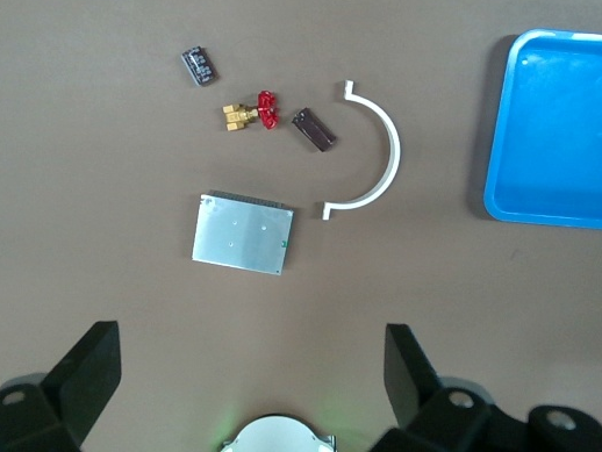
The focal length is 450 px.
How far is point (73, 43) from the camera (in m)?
0.623
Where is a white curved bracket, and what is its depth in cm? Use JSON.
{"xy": [350, 97], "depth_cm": 61.1}
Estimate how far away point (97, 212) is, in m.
0.672
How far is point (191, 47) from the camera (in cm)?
62.4
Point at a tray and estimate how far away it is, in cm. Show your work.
Pixel: (570, 152)
Edge pixels: (565, 226), (580, 32)
Apparent size = sqrt((580 - 565)**2 + (226 - 32)**2) = 195 px
Physical size ~ 26.6 cm
Depth = focal length * physical size / apparent size = 450 * 26.6 / 195 = 61.4 cm
